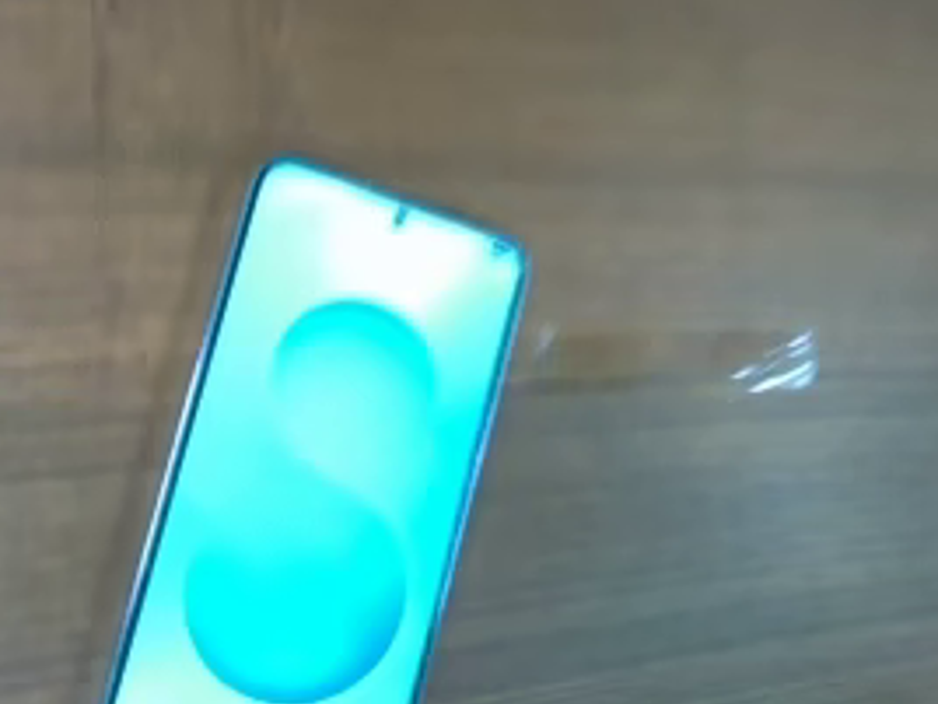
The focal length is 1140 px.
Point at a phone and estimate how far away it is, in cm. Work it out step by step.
Position in the image: (309, 520)
Edge pixels: (168, 469), (456, 544)
Size in the image = sqrt((456 - 168)^2 + (544 - 469)^2) = 298 px
Actual size: about 6.9 cm
Depth = focal length * actual size / size in the image = 1140 * 6.9 / 298 = 26.4 cm
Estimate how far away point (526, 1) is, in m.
0.293
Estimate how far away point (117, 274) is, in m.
0.249
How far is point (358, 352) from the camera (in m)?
0.265
